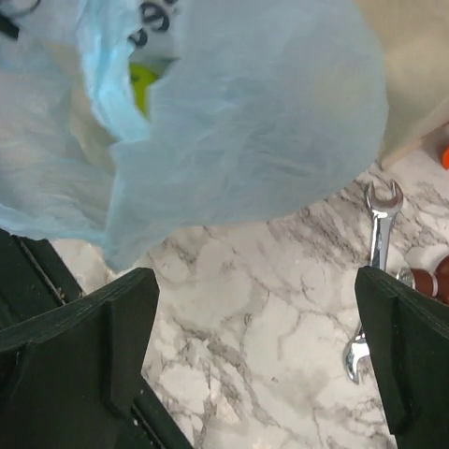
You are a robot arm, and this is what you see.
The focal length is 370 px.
the wrench forward distance from tips along the tool axis:
20.3 centimetres.
the wrench left/right of gripper:
Right.
